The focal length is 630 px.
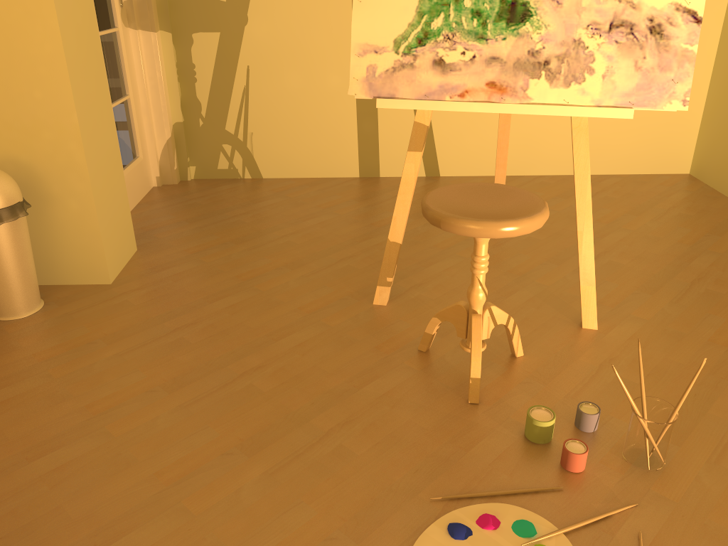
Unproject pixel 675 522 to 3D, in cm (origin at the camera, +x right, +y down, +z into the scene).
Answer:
(70, 56, 142)

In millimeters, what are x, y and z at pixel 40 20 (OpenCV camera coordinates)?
(-1072, -837, 2088)

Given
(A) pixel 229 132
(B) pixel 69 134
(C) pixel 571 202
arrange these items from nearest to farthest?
(B) pixel 69 134 → (C) pixel 571 202 → (A) pixel 229 132

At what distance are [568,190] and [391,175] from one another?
102 cm

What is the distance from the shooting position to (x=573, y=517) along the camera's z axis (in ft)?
4.70

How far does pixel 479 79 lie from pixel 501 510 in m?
1.29

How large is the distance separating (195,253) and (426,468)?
1.61m

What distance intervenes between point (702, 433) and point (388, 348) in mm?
930

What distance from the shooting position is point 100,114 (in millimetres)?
2432

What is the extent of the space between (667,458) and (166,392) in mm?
1384

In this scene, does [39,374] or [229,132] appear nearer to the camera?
[39,374]

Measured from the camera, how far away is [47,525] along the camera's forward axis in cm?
142

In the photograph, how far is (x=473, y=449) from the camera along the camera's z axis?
5.37 ft

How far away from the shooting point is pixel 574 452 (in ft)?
5.07

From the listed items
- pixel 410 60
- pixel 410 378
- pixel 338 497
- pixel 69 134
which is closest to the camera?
pixel 338 497

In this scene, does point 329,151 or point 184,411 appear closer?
point 184,411

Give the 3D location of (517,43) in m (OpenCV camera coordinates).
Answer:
(0.48, -0.71, 1.96)

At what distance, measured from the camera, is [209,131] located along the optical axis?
365cm

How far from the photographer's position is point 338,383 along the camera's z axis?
1.90 meters

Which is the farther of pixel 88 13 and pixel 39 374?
pixel 88 13

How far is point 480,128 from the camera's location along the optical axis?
12.0 feet

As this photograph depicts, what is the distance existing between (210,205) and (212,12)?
3.41 feet

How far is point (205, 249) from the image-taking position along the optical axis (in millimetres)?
2823
